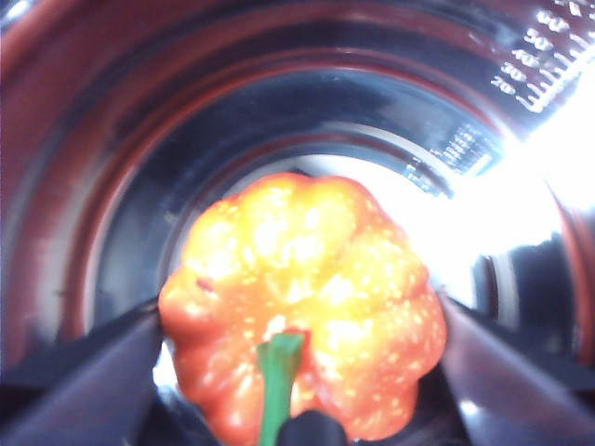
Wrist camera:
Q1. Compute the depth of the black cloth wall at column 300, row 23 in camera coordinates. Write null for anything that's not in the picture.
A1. null

Q2. Tell me if pixel column 68, row 301 is beyond 0.26 metres from the camera.
A2. no

Q3. Is an orange pumpkin visible?
A3. yes

